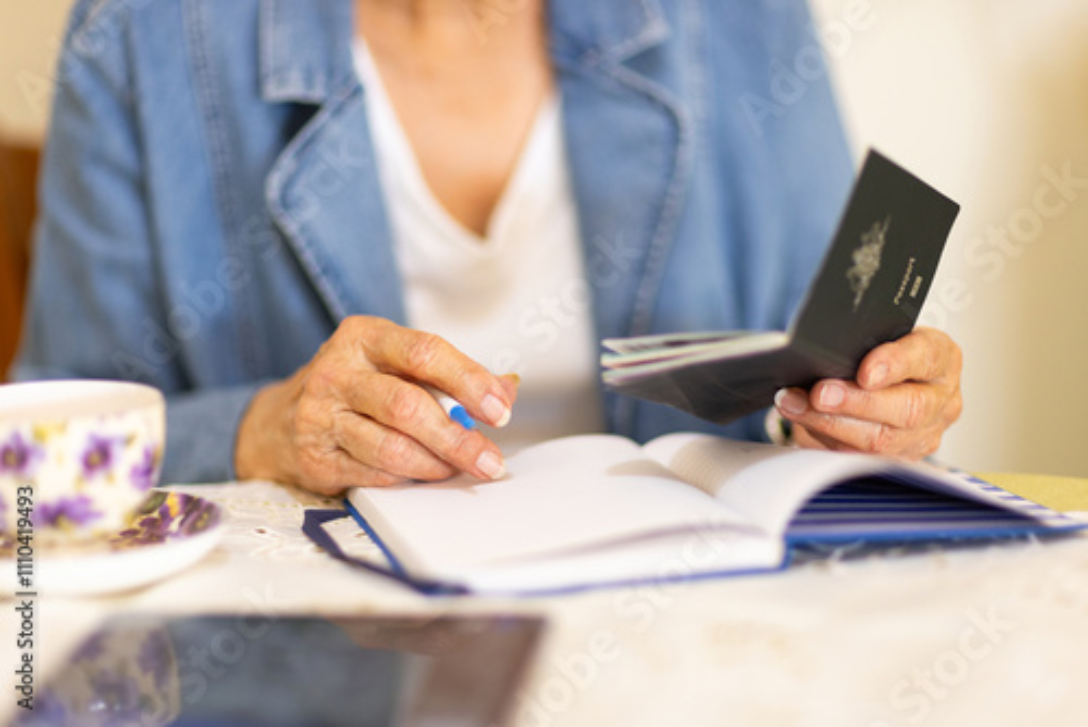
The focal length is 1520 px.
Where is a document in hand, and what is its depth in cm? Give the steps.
Pixel: (823, 321)
Endpoints: (649, 399), (958, 212)
Apparent size = sqrt((958 - 649)^2 + (399 - 212)^2) = 361 px
Physical size ≈ 14.0 cm
Depth = focal length * physical size / apparent size = 1520 * 14.0 / 361 = 58.9 cm
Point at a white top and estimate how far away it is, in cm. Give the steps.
Pixel: (499, 270)
Endpoints: (364, 44), (582, 432)
Apparent size = sqrt((582 - 364)^2 + (432 - 44)^2) = 445 px
Physical size ≈ 27.0 cm
Depth = focal length * physical size / apparent size = 1520 * 27.0 / 445 = 92.2 cm
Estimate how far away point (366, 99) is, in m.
0.913
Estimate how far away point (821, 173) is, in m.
0.962
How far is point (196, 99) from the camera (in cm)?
92.0
